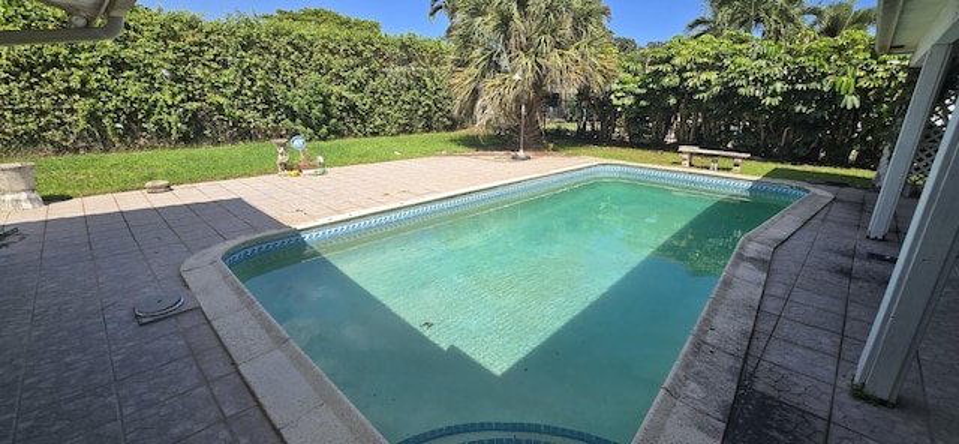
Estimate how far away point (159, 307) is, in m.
3.203
